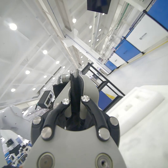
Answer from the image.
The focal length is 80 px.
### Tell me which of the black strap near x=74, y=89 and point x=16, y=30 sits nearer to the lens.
the black strap near x=74, y=89

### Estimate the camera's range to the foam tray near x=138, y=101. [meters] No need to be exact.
about 0.4 meters

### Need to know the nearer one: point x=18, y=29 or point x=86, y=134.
point x=86, y=134

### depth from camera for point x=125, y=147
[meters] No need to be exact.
about 0.3 meters

